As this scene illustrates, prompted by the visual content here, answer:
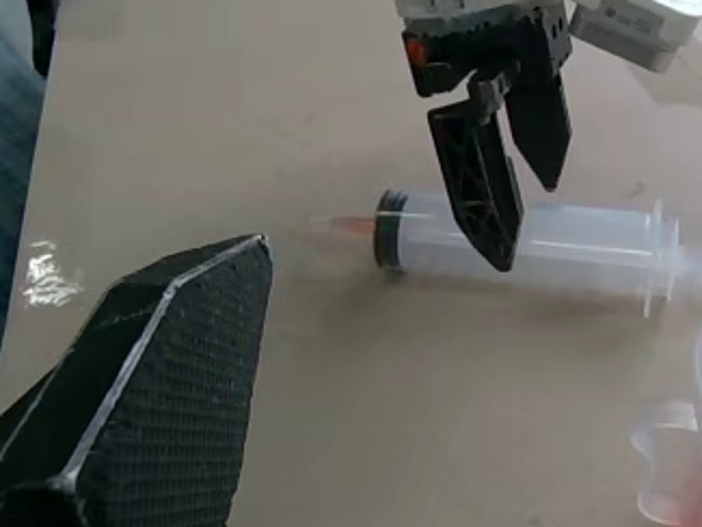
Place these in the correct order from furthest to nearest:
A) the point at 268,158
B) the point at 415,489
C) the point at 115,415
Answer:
the point at 268,158
the point at 415,489
the point at 115,415

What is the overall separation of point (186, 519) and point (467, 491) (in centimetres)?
24.0

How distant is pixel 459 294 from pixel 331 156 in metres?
0.12

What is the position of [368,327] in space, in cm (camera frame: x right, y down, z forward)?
(0.8, 2.7, 36.9)

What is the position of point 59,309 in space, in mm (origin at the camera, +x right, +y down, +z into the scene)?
(-127, 20, 399)

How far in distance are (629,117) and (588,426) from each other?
0.21 metres

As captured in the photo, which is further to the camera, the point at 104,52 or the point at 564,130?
the point at 104,52

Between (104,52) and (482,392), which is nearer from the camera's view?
(482,392)

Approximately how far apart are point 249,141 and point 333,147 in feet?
0.16

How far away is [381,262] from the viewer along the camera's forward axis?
0.37 meters

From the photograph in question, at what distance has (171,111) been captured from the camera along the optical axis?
1.701 ft

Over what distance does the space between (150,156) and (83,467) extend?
436 millimetres

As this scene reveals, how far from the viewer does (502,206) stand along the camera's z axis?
1.025ft

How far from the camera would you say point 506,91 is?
0.32m

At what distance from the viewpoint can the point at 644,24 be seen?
278 mm

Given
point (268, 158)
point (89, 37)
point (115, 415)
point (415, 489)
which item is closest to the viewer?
point (115, 415)

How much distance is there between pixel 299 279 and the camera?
39.5 centimetres

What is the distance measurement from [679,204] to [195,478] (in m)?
0.36

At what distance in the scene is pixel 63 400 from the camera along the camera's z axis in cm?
6.9

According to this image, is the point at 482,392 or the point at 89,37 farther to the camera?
the point at 89,37

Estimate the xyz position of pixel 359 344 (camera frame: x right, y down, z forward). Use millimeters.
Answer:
(4, 34, 364)

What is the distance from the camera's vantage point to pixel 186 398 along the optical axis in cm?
8.0

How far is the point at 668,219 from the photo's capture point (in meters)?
0.39
